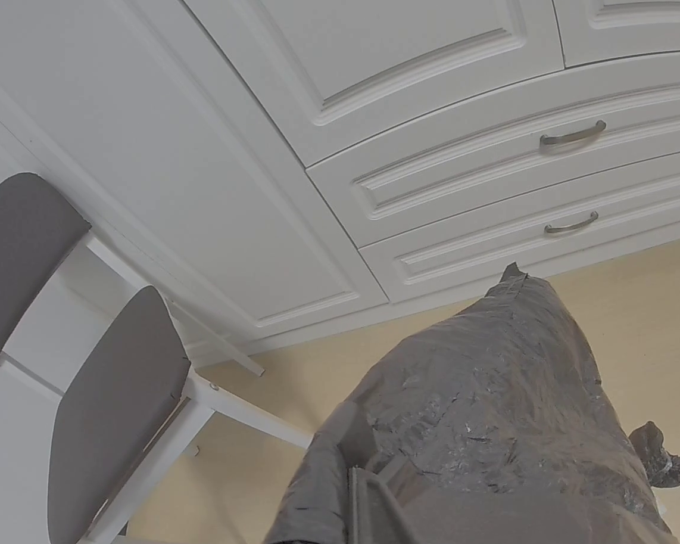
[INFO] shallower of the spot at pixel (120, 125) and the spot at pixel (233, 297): The spot at pixel (120, 125)
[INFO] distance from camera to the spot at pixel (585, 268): 23.1 inches
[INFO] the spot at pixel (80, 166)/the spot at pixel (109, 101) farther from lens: The spot at pixel (80, 166)
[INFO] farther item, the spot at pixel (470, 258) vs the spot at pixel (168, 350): The spot at pixel (470, 258)
